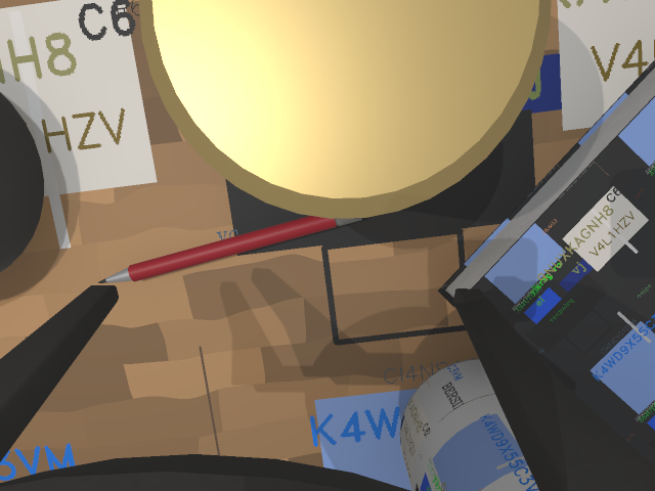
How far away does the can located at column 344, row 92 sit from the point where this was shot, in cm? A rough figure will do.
7 cm
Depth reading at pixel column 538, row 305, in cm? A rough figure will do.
16 cm
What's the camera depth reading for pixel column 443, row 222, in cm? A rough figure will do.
19 cm
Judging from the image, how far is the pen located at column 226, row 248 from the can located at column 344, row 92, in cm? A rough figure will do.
12 cm
